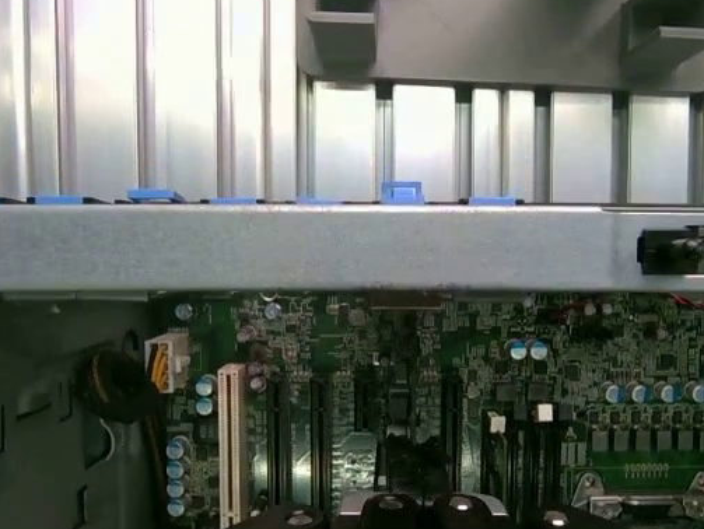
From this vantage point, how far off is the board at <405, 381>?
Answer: Roughly 256 mm from the viewpoint.
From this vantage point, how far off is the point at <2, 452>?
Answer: Roughly 167 mm from the viewpoint.
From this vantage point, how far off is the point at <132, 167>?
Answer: Roughly 283 mm from the viewpoint.
